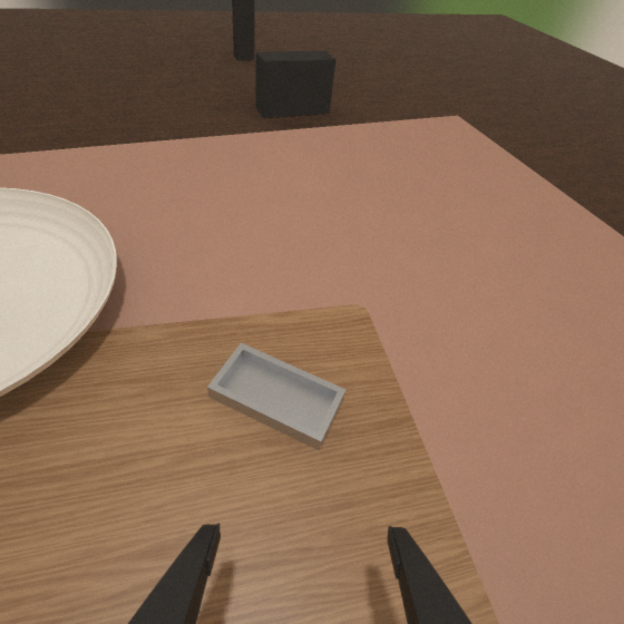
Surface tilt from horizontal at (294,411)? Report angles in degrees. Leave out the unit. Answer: 0
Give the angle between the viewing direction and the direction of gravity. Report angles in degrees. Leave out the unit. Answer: 43
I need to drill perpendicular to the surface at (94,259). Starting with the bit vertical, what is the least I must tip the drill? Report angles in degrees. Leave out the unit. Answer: 31
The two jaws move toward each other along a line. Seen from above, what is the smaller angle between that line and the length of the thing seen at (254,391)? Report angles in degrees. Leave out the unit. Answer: 24
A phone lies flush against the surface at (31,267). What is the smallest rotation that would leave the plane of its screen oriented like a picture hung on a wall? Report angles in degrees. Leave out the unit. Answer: 90
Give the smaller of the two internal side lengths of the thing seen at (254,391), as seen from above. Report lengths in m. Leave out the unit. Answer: 0.032
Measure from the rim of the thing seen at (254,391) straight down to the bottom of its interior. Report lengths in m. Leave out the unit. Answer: 0.008
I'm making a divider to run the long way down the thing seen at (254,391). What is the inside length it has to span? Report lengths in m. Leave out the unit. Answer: 0.070
